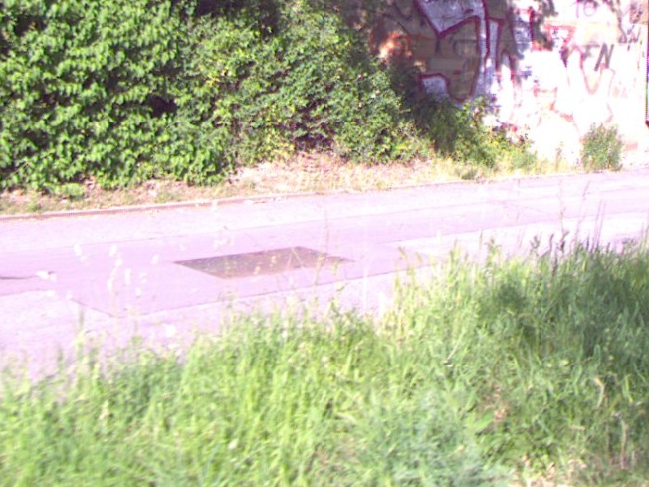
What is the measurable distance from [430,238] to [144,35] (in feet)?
11.0

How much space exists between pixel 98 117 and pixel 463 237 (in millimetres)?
3654

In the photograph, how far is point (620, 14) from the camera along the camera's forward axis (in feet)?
47.5

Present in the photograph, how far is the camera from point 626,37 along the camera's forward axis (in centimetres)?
1454

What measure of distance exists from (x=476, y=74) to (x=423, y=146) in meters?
2.27

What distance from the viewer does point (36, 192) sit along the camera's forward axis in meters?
8.95

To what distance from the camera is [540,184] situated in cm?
1245

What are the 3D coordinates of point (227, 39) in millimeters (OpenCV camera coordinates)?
(-1054, -2112, 10491)

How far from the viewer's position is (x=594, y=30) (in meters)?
14.5

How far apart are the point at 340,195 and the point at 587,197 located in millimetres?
2990

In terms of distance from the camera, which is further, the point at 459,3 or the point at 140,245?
the point at 459,3

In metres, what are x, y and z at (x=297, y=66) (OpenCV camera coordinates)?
(-0.31, -1.93, 11.11)

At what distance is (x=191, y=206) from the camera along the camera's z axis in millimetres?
9530

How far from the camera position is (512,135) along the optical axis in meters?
14.8

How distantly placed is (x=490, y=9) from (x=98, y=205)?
781 centimetres

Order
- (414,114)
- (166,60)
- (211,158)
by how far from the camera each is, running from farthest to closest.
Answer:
(414,114)
(211,158)
(166,60)

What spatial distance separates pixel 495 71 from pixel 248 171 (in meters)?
5.48

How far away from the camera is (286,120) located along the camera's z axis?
1109 cm

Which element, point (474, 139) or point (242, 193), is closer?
point (242, 193)

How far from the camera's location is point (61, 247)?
23.6 ft

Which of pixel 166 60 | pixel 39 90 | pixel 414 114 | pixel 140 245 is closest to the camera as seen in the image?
pixel 140 245

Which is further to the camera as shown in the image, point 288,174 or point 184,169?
point 288,174

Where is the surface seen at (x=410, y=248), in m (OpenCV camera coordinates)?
(0.66, 0.03, 7.84)
